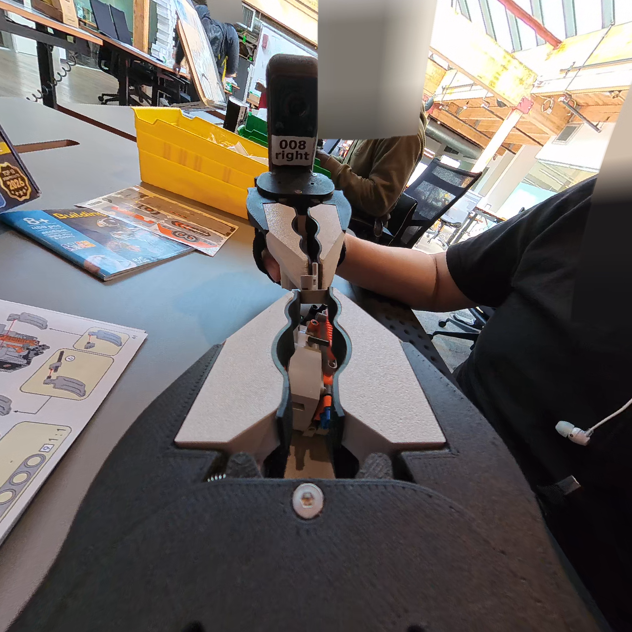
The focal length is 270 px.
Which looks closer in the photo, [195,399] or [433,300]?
[195,399]

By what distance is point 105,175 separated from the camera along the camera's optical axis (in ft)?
1.364

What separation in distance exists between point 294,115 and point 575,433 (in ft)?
1.135

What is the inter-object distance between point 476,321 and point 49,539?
2.879 metres

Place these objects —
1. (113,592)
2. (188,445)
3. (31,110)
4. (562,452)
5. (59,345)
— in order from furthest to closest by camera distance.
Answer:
(31,110) → (562,452) → (59,345) → (188,445) → (113,592)

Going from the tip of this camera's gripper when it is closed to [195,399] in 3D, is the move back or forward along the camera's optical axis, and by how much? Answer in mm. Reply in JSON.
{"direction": "back", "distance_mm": 78}

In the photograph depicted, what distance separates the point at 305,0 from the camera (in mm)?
4731

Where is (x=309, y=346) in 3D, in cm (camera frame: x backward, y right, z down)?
(-20.2, -0.5, 2.3)

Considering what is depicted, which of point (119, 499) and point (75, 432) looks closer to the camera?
point (119, 499)

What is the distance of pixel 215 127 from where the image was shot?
0.557 metres

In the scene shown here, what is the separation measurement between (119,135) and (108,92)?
4806 mm

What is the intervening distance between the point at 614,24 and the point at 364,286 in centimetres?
683.3

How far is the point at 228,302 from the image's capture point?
29.5 centimetres

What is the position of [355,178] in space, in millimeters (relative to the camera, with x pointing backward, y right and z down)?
(-1019, 151, -527)

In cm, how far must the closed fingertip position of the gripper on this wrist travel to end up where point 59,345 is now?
18.3

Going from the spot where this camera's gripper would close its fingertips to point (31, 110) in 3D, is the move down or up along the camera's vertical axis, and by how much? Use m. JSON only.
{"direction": "up", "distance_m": 0.373}

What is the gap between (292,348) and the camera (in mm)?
109

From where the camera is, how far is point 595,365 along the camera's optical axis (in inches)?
8.85

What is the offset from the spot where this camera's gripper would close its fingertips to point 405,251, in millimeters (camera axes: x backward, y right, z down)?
(-269, 142, -88)

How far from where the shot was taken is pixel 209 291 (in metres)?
0.296

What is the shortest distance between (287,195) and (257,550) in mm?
238

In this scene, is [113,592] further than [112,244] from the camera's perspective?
No

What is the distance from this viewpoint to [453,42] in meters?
4.557

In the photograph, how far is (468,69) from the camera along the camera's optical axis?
4.699 m

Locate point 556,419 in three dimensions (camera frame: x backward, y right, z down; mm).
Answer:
(-236, 214, 92)

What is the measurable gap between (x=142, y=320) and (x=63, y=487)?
5.07 inches

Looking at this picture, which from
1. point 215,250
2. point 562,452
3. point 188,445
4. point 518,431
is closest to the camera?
point 188,445
